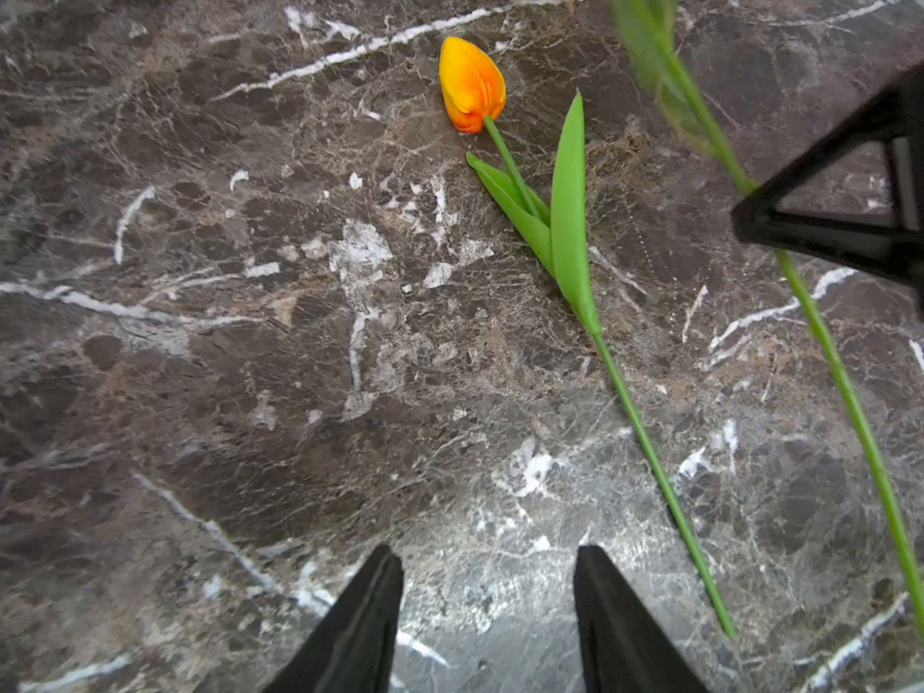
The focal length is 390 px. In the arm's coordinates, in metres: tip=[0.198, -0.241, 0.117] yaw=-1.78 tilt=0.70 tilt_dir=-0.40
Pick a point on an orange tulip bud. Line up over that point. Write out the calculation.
Orange tulip bud: pixel (472, 82)
Spot straight below the gripper: (455, 498)
Error right in the image ≈ 0.003 m
Error up in the image ≈ 0.207 m
Image right, in the arm's axes = (cos(yaw), sin(yaw)) = (cos(-1.78), sin(-1.78)) = (-0.208, -0.978)
Image up, in the arm's axes = (-sin(yaw), cos(yaw)) = (0.978, -0.208)
Move = error right * image right + error up * image up = 0.003 * (-0.208, -0.978) + 0.207 * (0.978, -0.208) = (0.202, -0.046) m
Goal = tip + move = (0.198, -0.241) + (0.202, -0.046) = (0.400, -0.287) m
Length of the move = sqrt(0.202^2 + (-0.046)^2) = 0.207 m
Lined up already (within 0.02 m)? 0.207 >= 0.02, so no
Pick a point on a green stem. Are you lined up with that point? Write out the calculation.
Green stem: pixel (603, 350)
Spot straight below the gripper: (455, 498)
Error right in the image ≈ 0.082 m
Error up in the image ≈ 0.074 m
Image right, in the arm's axes = (cos(yaw), sin(yaw)) = (cos(-1.78), sin(-1.78)) = (-0.208, -0.978)
Image up, in the arm's axes = (-sin(yaw), cos(yaw)) = (0.978, -0.208)
Move = error right * image right + error up * image up = 0.082 * (-0.208, -0.978) + 0.074 * (0.978, -0.208) = (0.055, -0.096) m
Goal = tip + move = (0.198, -0.241) + (0.055, -0.096) = (0.253, -0.337) m
Length of the move = sqrt(0.055^2 + (-0.096)^2) = 0.111 m
Lined up (within 0.02 m)? 0.111 >= 0.02, so no
